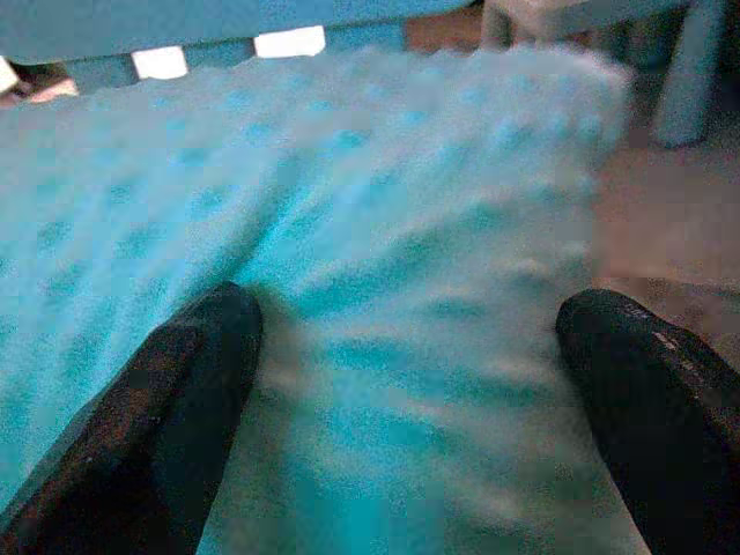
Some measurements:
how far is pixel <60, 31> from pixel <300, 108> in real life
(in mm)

~252 mm

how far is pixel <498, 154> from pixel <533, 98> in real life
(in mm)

~42 mm

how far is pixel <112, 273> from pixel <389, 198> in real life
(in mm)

~65 mm

